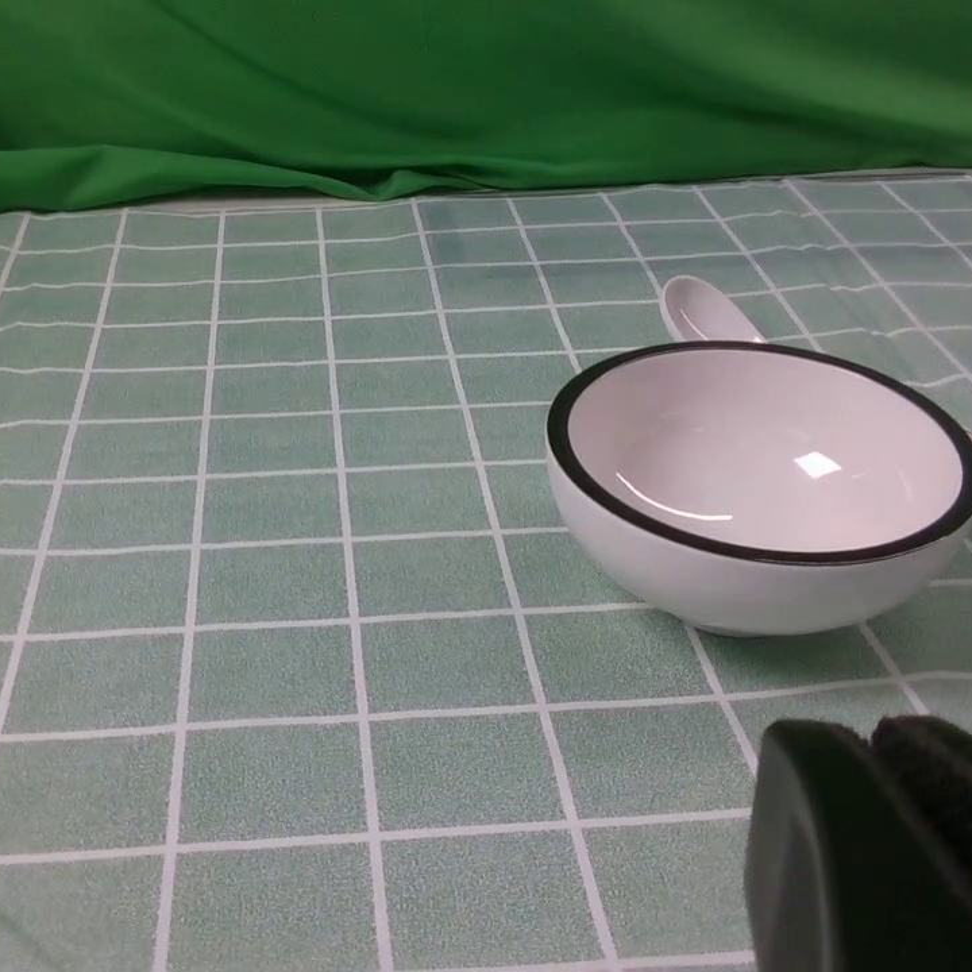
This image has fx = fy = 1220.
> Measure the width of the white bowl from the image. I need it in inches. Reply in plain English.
The real width of the white bowl is roughly 4.4in.
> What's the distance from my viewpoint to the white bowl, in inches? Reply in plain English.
The z-distance from the camera to the white bowl is 14.3in.
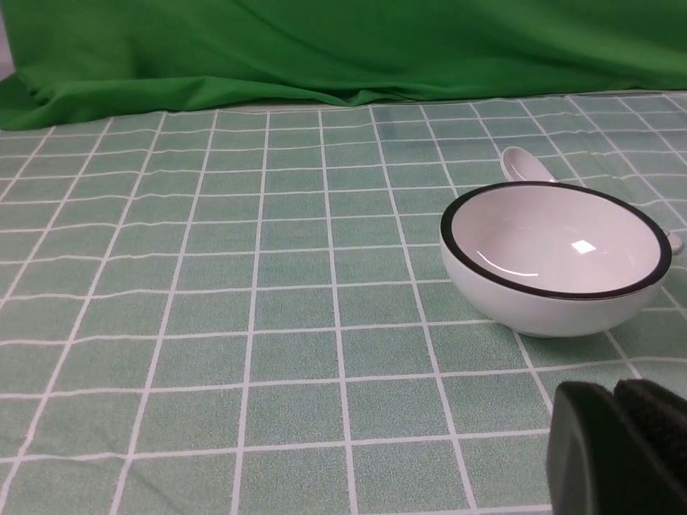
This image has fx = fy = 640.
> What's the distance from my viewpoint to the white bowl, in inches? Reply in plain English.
The z-distance from the camera to the white bowl is 14.3in.
